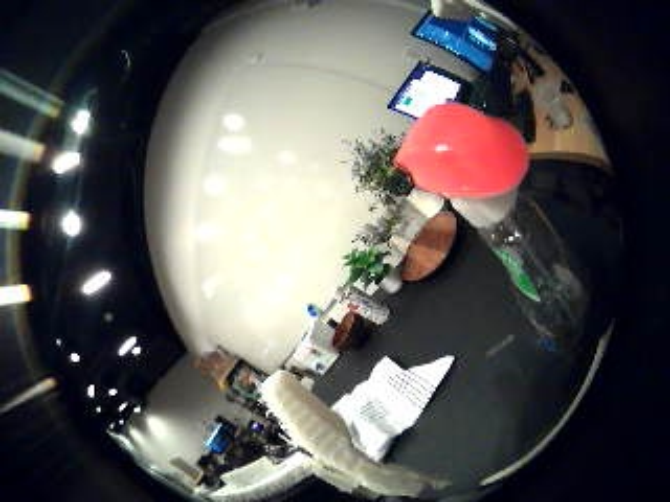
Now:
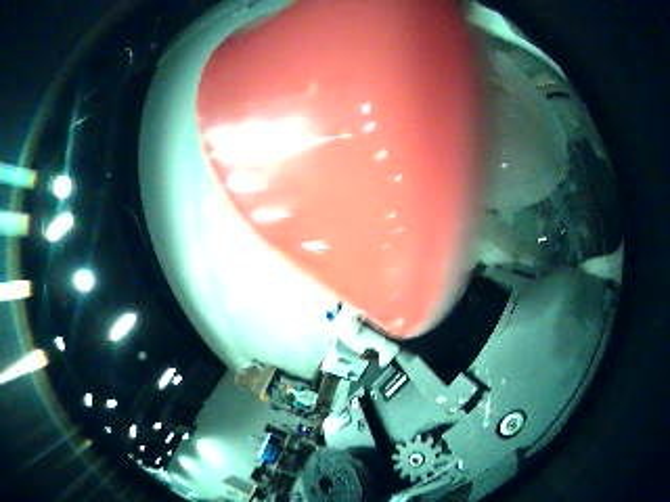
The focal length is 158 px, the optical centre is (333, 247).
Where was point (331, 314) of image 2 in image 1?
[313, 308]
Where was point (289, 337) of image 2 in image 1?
[262, 328]
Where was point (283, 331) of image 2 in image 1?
[257, 321]
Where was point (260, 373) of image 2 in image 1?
[222, 360]
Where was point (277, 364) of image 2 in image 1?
[241, 355]
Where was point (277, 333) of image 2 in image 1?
[250, 322]
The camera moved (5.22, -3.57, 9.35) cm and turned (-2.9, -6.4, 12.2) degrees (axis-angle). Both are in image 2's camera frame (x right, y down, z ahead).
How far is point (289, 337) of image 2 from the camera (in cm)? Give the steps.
Same point in image 1: (262, 328)
Lens distortion: too large to triangulate
Depth by eye ≈ 130.8 cm
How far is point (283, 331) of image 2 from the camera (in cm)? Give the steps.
Same point in image 1: (257, 321)
Lens distortion: too large to triangulate
Depth by eye ≈ 129.5 cm
